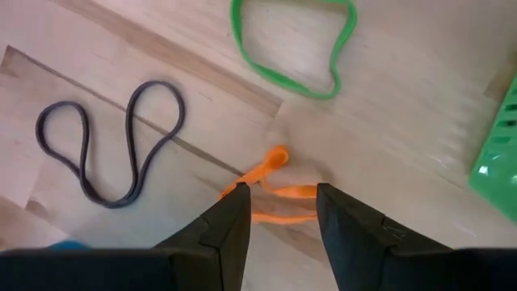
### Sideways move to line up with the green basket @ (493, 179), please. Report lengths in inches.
3.2 inches right

